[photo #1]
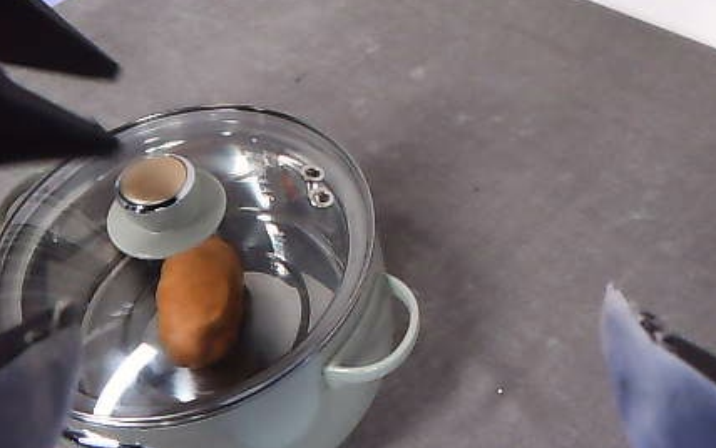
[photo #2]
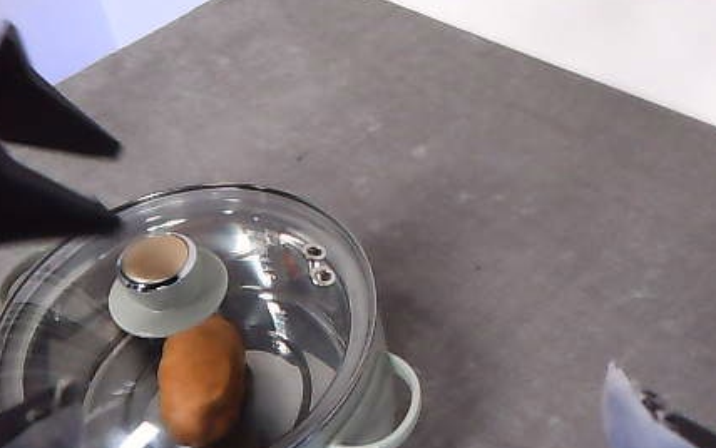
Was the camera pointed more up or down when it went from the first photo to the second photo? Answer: Up
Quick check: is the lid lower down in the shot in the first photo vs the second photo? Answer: No
